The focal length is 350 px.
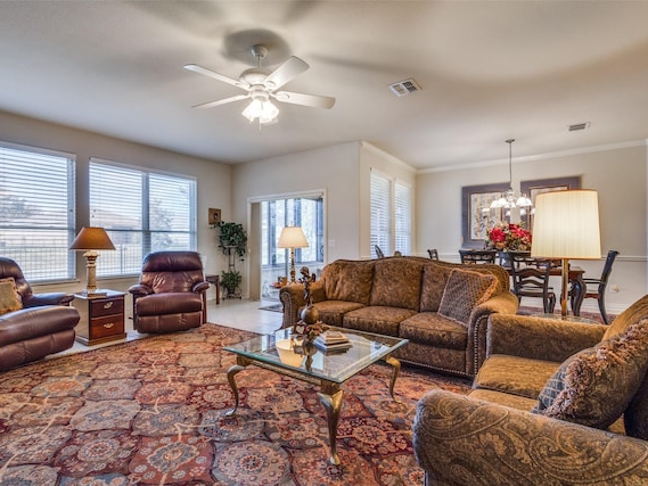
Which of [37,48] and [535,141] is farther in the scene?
[535,141]

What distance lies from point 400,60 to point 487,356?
2.39 m

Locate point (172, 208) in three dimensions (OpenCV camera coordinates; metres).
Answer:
(-2.57, -0.58, 5.82)

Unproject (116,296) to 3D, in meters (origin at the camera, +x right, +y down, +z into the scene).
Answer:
(-2.41, 0.62, 3.97)

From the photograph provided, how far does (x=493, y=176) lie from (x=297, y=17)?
5283 mm

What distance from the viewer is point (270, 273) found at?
6710 millimetres

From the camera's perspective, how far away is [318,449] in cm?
186

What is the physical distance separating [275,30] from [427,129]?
2822 millimetres

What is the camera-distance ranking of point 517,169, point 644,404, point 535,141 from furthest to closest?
point 517,169
point 535,141
point 644,404

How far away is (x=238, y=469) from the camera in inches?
66.5

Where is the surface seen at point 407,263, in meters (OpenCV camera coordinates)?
(0.87, 0.22, 3.69)

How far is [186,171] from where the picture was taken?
19.7ft

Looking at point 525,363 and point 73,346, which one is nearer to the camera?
point 525,363

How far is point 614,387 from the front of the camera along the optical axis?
0.95 meters

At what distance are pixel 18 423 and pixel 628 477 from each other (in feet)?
9.57

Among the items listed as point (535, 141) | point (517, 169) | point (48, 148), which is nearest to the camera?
point (48, 148)

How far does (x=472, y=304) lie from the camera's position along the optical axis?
2.85 meters

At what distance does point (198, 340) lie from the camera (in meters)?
3.84

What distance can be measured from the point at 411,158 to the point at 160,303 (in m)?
4.80

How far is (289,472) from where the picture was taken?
5.47 feet

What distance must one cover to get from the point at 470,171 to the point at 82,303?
6.58 m

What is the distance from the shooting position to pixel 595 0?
7.33 feet

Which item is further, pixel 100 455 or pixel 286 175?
pixel 286 175
